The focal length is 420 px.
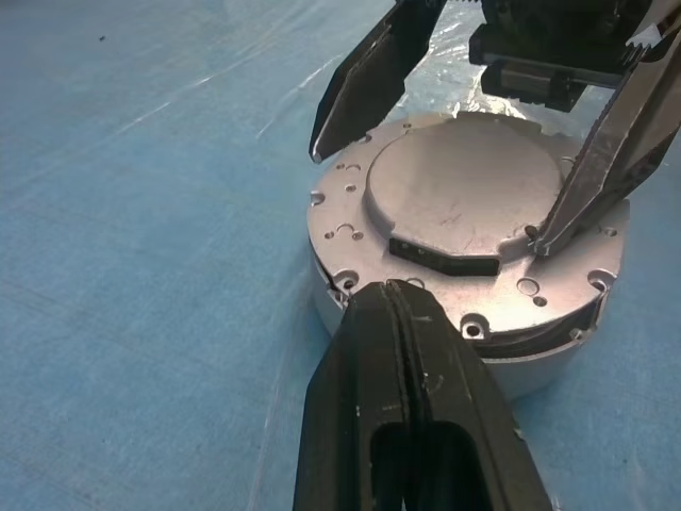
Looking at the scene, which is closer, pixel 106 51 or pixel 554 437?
pixel 554 437

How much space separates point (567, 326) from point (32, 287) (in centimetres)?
18.9

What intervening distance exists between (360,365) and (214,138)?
0.205m

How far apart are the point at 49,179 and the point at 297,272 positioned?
5.74 inches

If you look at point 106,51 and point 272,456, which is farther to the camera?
point 106,51

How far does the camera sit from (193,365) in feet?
0.456

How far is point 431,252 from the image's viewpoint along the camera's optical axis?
4.36 inches

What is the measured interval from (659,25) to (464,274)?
0.276 feet

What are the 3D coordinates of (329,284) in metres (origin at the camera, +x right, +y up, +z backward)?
(-0.004, -0.007, -0.118)

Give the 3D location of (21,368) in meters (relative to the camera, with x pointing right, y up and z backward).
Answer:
(-0.109, -0.037, -0.139)

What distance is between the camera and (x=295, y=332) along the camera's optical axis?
14.8 centimetres

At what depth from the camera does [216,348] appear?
0.470ft

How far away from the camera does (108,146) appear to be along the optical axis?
9.07 inches

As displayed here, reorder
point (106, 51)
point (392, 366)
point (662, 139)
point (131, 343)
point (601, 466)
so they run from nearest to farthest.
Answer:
point (392, 366)
point (662, 139)
point (601, 466)
point (131, 343)
point (106, 51)

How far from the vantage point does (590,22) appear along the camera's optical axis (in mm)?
126

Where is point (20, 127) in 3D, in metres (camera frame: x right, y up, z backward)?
(-0.192, 0.079, -0.245)

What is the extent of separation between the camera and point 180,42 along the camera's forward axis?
0.335 metres

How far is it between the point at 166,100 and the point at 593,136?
25.2 cm

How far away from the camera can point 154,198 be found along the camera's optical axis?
19.9cm

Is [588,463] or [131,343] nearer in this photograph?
[588,463]

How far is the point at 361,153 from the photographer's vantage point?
14.3 cm

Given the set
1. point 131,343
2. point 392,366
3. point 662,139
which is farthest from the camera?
point 131,343

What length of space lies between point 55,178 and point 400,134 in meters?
0.180
